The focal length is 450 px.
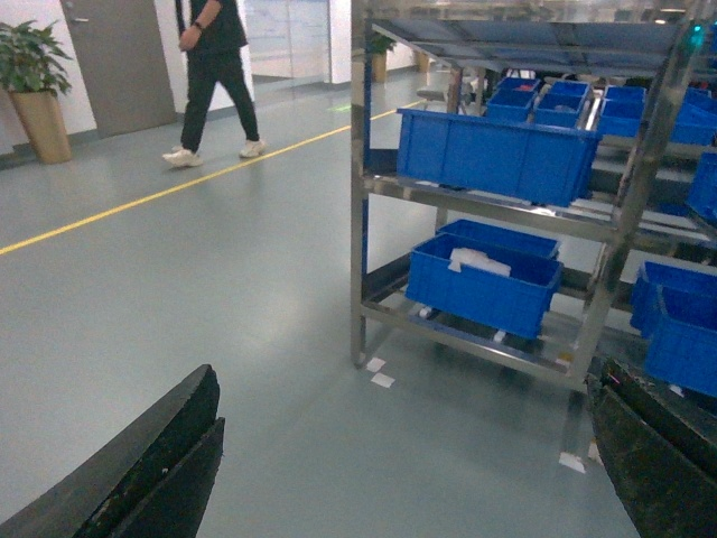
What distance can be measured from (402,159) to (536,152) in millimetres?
340

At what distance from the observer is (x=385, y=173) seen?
1.257 meters

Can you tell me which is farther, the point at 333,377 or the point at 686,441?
the point at 333,377

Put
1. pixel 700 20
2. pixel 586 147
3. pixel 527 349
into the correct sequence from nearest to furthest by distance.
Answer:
pixel 700 20, pixel 586 147, pixel 527 349

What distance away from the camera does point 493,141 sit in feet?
3.532

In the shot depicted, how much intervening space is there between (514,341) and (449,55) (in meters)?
0.927

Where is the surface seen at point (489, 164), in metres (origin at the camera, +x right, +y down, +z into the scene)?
(0.294, -0.278, 1.098)

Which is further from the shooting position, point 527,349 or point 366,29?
point 527,349

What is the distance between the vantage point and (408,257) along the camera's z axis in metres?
1.694

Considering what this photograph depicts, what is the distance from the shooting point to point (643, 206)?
91.0 cm

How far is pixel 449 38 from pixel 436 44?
0.352ft

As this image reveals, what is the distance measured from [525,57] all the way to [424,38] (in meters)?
0.310

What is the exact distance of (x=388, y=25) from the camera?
109.0 cm

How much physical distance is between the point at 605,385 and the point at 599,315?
1.068 metres

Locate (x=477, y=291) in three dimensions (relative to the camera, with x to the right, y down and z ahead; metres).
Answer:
(0.323, 0.040, 1.332)

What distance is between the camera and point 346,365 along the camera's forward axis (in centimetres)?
158.6

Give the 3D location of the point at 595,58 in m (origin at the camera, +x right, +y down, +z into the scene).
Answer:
(0.592, -0.573, 1.171)

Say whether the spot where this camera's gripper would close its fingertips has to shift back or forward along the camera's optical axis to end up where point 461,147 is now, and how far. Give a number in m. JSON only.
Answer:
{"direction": "forward", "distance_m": 1.019}

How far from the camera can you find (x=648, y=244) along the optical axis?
937 millimetres

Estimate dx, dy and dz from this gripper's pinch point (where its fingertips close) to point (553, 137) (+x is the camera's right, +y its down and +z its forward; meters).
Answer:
(0.407, -0.339, 0.909)

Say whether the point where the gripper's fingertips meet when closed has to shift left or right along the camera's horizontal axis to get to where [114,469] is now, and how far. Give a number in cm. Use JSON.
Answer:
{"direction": "left", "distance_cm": 4.8}

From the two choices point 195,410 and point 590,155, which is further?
point 590,155

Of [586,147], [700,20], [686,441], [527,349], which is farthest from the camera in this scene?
[527,349]

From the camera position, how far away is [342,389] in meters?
1.484

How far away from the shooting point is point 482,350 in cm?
126.8

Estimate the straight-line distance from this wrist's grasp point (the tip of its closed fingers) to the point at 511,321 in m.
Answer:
1.279

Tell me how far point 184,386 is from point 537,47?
1279mm
